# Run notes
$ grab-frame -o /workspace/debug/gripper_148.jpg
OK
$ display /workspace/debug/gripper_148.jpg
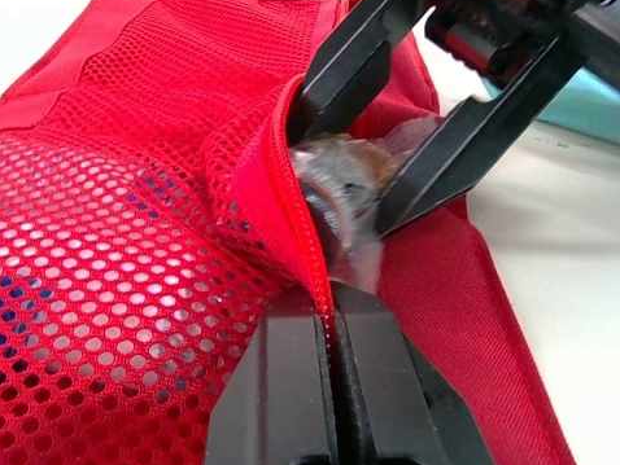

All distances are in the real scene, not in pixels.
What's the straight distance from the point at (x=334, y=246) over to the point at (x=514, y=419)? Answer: 5.2 centimeters
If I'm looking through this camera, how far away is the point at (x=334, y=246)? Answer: 11.5 centimeters
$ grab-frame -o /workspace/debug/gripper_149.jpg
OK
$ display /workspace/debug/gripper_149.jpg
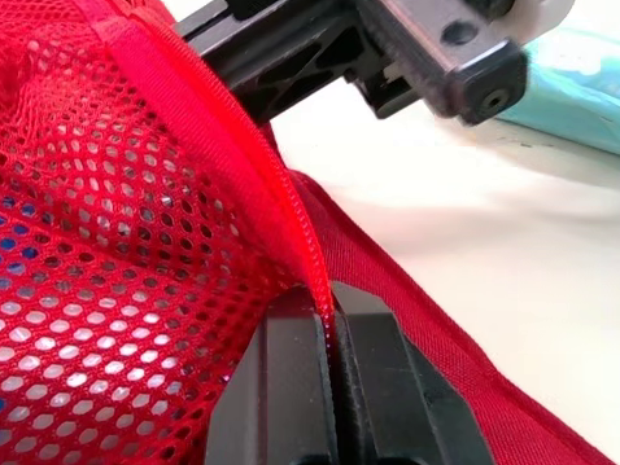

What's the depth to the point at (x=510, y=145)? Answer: 23.1 centimeters
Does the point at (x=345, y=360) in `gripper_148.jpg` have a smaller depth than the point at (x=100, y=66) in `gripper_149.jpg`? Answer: yes
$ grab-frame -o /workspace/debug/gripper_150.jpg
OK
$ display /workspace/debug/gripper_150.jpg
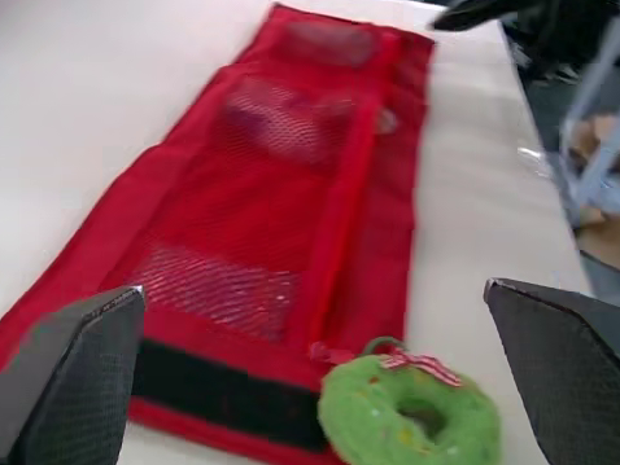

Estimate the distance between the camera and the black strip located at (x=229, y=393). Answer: 20.3 centimeters
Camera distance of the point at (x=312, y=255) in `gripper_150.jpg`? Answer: 27.3 centimeters
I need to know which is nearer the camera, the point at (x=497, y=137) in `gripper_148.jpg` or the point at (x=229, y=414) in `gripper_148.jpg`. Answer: the point at (x=229, y=414) in `gripper_148.jpg`
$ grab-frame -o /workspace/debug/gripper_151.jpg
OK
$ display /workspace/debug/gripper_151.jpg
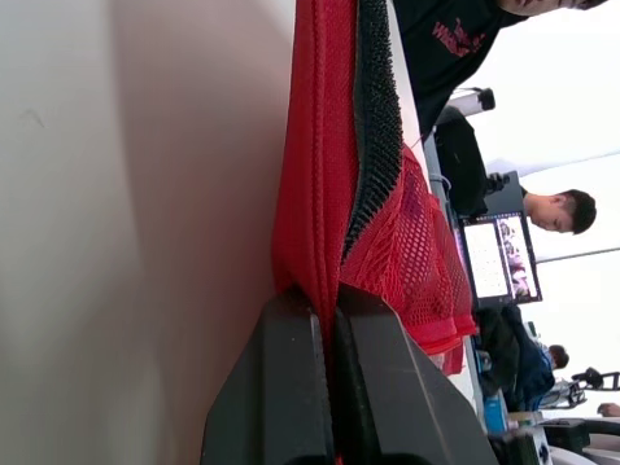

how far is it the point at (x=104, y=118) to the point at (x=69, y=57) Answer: 1.2 centimeters
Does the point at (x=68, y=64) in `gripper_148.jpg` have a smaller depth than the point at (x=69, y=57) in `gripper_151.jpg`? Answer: no
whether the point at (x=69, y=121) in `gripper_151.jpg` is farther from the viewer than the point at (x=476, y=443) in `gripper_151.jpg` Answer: yes
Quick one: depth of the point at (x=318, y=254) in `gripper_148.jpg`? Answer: 8.6 centimeters
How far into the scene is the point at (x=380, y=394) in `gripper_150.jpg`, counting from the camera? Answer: 19.7 centimeters
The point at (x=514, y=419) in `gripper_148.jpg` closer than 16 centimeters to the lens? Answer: yes
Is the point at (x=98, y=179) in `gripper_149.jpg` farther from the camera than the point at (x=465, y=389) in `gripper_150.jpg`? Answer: no
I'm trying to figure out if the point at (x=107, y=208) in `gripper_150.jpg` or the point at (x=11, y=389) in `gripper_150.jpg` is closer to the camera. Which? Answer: the point at (x=11, y=389) in `gripper_150.jpg`
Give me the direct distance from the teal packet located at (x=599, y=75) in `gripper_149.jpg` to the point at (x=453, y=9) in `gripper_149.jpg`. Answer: 18.6 centimeters
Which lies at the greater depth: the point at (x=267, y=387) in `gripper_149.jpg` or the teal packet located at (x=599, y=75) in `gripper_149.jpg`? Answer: the teal packet located at (x=599, y=75) in `gripper_149.jpg`
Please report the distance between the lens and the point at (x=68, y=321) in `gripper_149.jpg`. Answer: 9.0 centimeters
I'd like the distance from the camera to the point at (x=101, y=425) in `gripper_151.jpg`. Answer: 7.2 centimeters
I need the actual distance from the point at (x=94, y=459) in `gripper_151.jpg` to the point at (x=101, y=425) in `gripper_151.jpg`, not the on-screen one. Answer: 0.5 centimeters
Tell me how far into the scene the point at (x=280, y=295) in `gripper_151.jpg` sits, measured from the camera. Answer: 7.8 centimeters
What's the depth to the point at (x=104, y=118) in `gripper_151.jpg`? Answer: 9.4 centimeters
